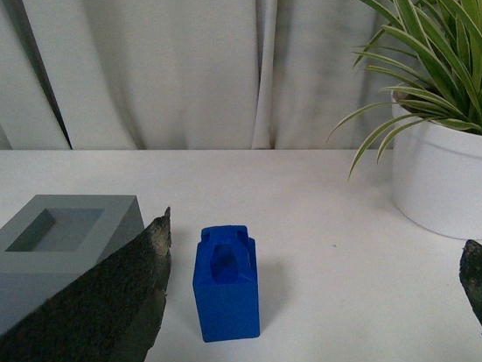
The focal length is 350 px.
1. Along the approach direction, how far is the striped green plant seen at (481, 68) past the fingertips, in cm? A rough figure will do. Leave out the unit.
27
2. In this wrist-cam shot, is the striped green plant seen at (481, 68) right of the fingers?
Yes
